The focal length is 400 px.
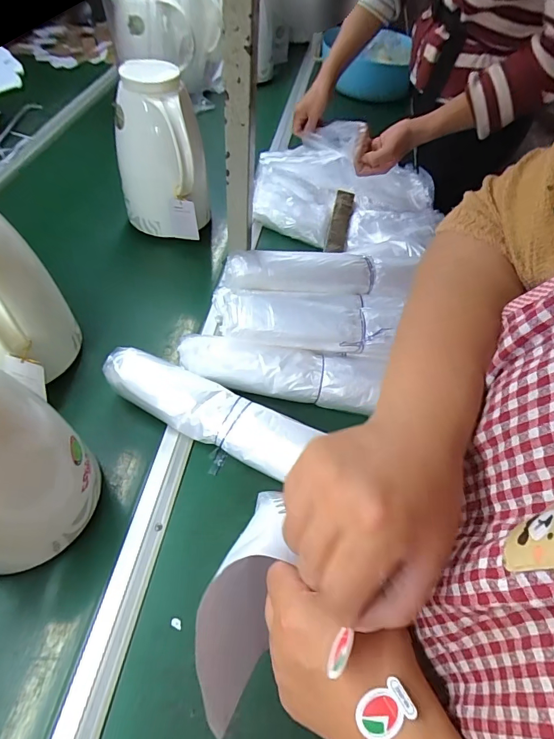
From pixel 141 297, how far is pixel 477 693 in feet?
2.62

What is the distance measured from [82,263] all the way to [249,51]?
1.688 ft

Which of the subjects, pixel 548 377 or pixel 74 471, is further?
pixel 74 471

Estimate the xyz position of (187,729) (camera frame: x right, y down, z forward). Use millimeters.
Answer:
(-83, 332, 372)

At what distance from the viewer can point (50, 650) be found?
40.1 centimetres

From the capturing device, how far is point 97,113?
0.88 meters

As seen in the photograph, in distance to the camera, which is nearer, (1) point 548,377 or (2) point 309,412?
(1) point 548,377

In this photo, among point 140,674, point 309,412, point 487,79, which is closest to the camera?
point 140,674

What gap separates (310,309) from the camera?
563mm

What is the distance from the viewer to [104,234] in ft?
2.49

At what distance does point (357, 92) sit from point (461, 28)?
56.5 cm

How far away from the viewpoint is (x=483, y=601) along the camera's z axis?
181mm

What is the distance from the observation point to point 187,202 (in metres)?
0.70

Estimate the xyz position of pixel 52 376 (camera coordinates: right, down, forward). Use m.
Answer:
(-0.303, 0.009, 0.542)

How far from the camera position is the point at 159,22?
937 millimetres

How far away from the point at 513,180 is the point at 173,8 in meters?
1.04

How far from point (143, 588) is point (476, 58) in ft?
3.44

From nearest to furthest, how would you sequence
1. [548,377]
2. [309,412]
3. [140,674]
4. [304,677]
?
[548,377]
[304,677]
[140,674]
[309,412]

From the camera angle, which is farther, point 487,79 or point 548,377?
point 487,79

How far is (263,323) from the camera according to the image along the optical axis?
1.768ft

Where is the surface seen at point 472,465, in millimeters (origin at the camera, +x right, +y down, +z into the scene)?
(115, 57, 237)

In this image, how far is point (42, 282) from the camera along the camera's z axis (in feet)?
1.72

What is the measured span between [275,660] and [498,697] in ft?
0.38
